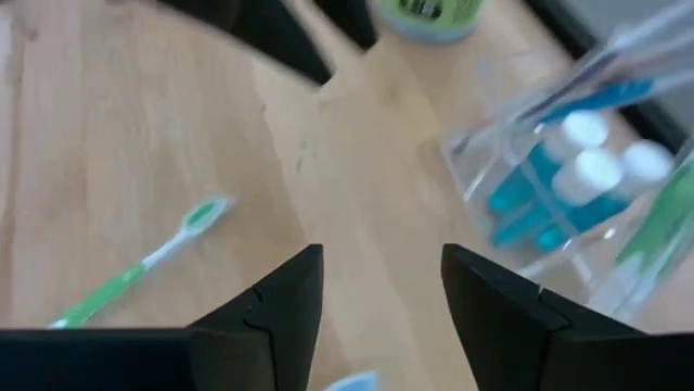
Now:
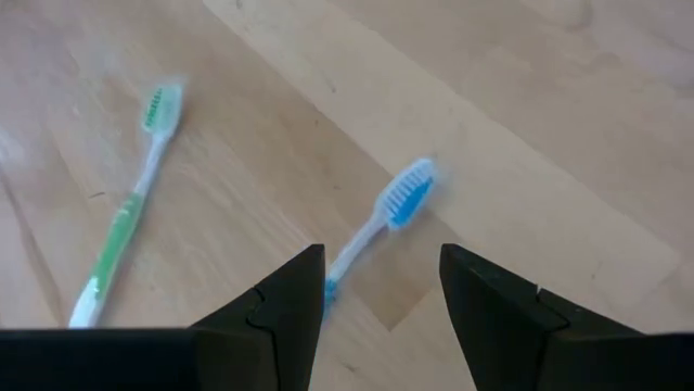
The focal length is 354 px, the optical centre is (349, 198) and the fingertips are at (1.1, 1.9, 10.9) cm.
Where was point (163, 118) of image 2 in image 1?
[202, 222]
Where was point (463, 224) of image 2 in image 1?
out of view
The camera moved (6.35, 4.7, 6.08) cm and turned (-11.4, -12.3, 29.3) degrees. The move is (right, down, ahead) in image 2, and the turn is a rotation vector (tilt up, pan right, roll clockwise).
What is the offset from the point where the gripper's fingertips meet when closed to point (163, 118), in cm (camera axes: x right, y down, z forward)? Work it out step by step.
In image 1: (202, 222)
Lens distortion: small
Corrected for the turn = (202, 222) rotated by (11.4, 12.3, -29.3) degrees = (294, 201)
Parallax in x = 294 - 163 = 131 px
Pixels from centre = 294 - 349 = -55 px
Depth = (focal length * move right - pixels from centre * move ahead) / parallax = (354 * 6.35 - (-55) * 6.08) / 131 = (2247.9 - (-334.4)) / 131 = 2582.3 / 131 = 19.7 cm
Right of the camera: about -10.5 cm
Down from the camera: about -4.5 cm
Offset = (right, down, depth) - fingertips = (-10.5, -4.5, 19.7) - (1.1, 1.9, 10.9) = (-11.6, -6.4, 8.8) cm
Between the fingers? no
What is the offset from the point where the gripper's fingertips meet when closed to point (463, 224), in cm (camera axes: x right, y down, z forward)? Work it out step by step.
In image 1: out of view, so can't triangulate
Depth by eye: about 14.4 cm
Right of the camera = (x - centre x) * depth / focal length = (463 - 349) * 14.4 / 354 = 4.6 cm
Down from the camera = (y - centre y) * depth / focal length = (224 - 198) * 14.4 / 354 = 1.1 cm
Offset = (right, down, depth) - fingertips = (4.6, 1.1, 14.4) - (1.1, 1.9, 10.9) = (3.5, -0.8, 3.5) cm
Between the fingers? no
